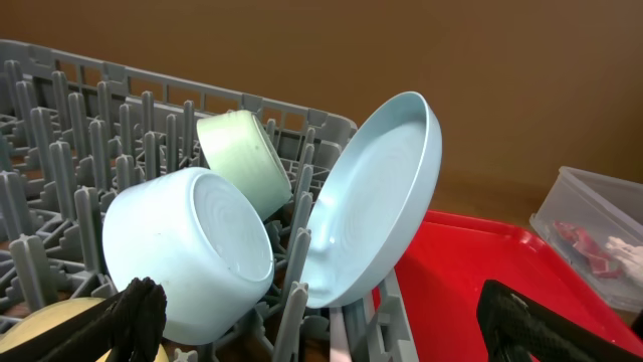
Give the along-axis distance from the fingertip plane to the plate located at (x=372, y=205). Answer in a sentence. Projected onto the approach axis, the distance from the fingertips to the plate located at (x=372, y=205) comes to 6.9 inches.
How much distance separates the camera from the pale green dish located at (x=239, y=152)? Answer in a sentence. The image puts the pale green dish located at (x=239, y=152) at a depth of 10.6 inches.
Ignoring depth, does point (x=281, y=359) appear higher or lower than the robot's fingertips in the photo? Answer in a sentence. Point (x=281, y=359) is lower in the photo.
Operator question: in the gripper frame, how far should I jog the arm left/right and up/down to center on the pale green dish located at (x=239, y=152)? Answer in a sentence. In gripper coordinates, pointing the fingers straight at the pale green dish located at (x=239, y=152) calls for a shift of 2.7 inches left and 0.9 inches down.
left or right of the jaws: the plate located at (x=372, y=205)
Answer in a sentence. Horizontally, the plate located at (x=372, y=205) is offset from the gripper to the right.
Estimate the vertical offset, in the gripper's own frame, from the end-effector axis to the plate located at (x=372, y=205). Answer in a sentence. The up/down offset of the plate located at (x=372, y=205) from the tool axis, in the gripper's frame, is 2.8 inches down.
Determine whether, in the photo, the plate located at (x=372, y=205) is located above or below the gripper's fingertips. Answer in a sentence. The plate located at (x=372, y=205) appears above the gripper's fingertips in the photo.
